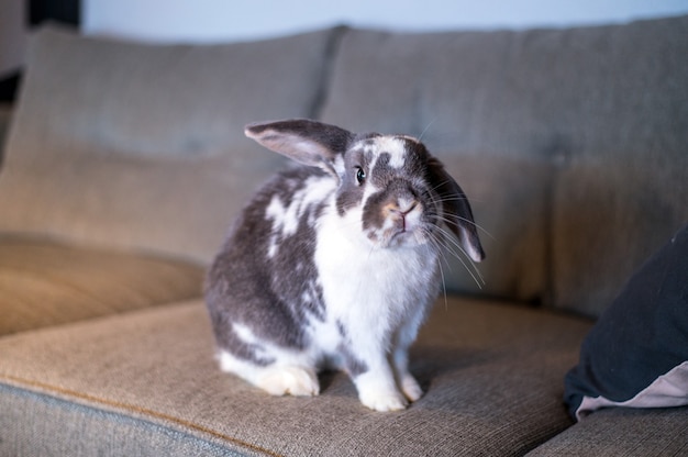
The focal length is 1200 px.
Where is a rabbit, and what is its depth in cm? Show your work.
Location: (335, 262)
Edge pixels: (272, 393), (397, 136)
Span in the image = sqrt((397 - 272)^2 + (393 - 136)^2) = 286 px
Real span ≈ 29.0 cm
Distance from the camera = focal length * real span / span in the image = 1200 * 29.0 / 286 = 121.7 cm
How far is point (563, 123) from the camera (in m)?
1.559
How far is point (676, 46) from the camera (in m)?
1.483
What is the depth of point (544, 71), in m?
1.589
